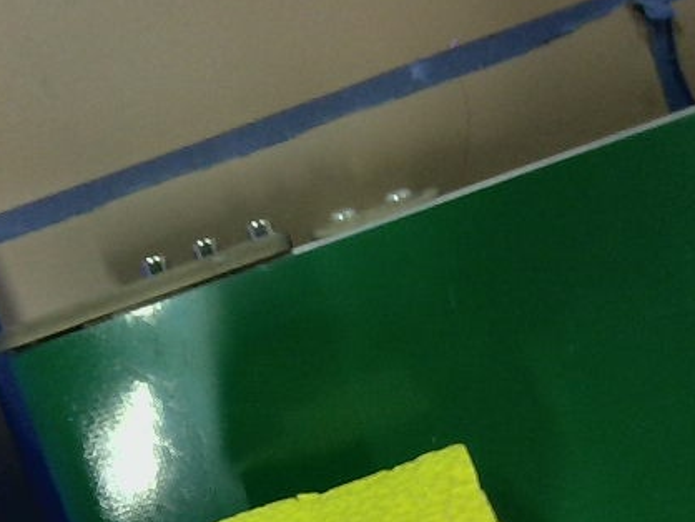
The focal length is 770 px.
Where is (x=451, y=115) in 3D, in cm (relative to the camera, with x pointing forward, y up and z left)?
(25.5, 4.7, -3.3)

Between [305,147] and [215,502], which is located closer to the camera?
[215,502]

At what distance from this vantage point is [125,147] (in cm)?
25.5

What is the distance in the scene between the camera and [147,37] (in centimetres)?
25.5

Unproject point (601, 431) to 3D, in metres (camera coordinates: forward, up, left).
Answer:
(0.189, -0.042, -0.062)

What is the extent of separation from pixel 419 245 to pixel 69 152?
0.438ft

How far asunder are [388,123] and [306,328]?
0.095 meters

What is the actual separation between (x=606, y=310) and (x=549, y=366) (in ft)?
0.063

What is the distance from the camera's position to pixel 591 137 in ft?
0.837

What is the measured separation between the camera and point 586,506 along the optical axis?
0.189 m

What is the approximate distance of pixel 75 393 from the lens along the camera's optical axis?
0.609ft

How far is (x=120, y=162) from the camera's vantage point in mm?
255

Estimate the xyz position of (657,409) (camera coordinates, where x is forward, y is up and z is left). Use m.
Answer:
(0.189, -0.036, -0.075)

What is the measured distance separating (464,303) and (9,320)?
0.159 meters

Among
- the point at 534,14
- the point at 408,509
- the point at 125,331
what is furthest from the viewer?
the point at 534,14

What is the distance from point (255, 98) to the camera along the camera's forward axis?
0.836 feet

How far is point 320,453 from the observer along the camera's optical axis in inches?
7.37

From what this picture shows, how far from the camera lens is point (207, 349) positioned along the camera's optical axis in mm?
186

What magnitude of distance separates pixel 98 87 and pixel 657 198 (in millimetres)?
175

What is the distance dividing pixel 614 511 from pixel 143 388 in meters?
0.120

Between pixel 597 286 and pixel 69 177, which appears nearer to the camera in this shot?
pixel 597 286

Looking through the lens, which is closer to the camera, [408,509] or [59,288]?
[408,509]

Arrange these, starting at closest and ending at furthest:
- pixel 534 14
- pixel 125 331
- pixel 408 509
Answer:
pixel 408 509 → pixel 125 331 → pixel 534 14
